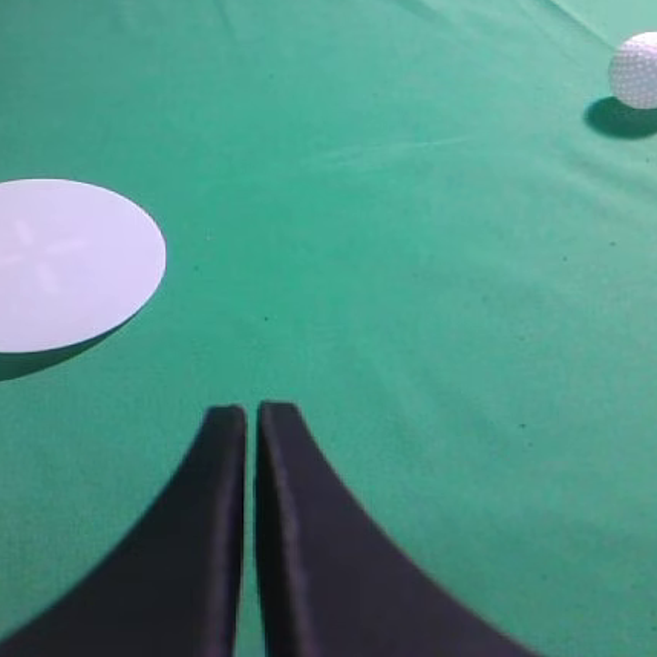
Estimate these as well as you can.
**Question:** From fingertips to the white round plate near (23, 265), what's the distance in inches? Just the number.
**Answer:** 9.5

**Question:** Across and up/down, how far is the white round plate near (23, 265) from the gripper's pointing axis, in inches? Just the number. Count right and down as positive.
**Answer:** (-4.0, 1.9)

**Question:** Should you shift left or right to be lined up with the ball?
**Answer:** right

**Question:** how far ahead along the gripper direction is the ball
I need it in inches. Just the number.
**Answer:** 11.9

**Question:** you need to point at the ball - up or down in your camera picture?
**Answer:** up

